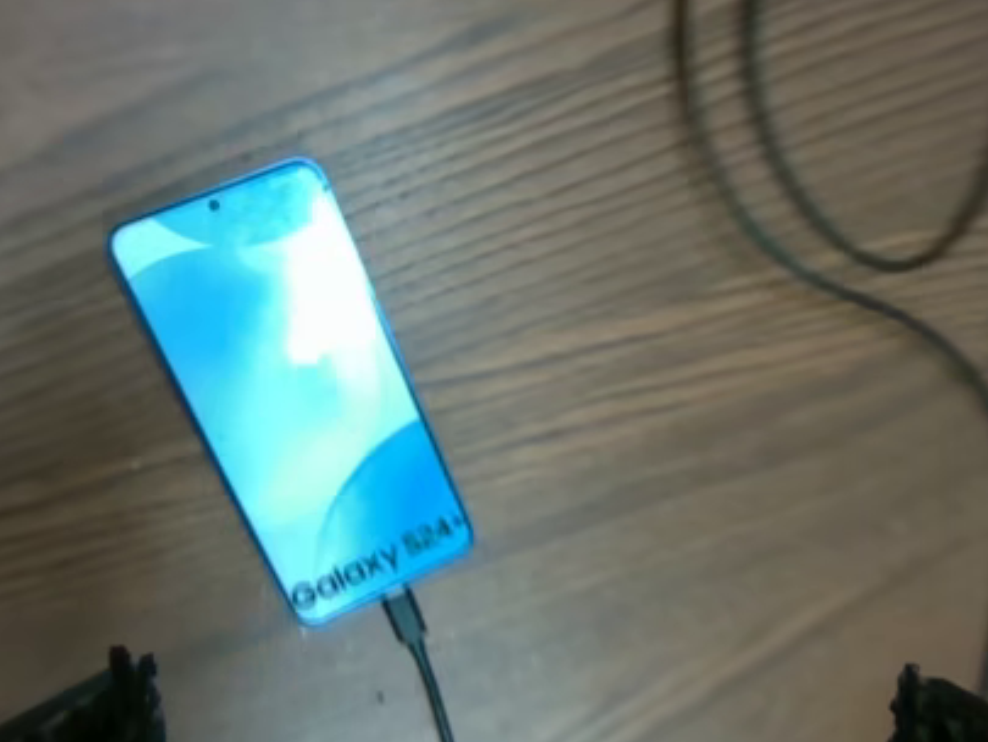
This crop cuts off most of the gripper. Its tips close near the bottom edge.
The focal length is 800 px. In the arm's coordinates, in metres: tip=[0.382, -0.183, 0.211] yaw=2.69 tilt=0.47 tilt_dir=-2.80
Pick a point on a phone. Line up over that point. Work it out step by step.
Phone: pixel (235, 264)
Where the gripper would land: (337, 449)
Offset right in the picture ≈ -0.033 m
Offset up in the picture ≈ 0.065 m
Picture right, in the arm's axes = (cos(yaw), sin(yaw)) = (cos(2.69), sin(2.69)) = (-0.900, 0.436)
Picture up, in the arm's axes = (-sin(yaw), cos(yaw)) = (-0.436, -0.900)
Move = offset right × picture right + offset up × picture up = -0.033 × (-0.900, 0.436) + 0.065 × (-0.436, -0.900) = (0.001, -0.073) m
New position = tip + move = (0.382, -0.183) + (0.001, -0.073) = (0.383, -0.256) m
Distance to move = √(0.001² + (-0.073)²) = 0.073 m
Lined up to begin with (within 0.02 m)? 0.073 ≥ 0.02, so no
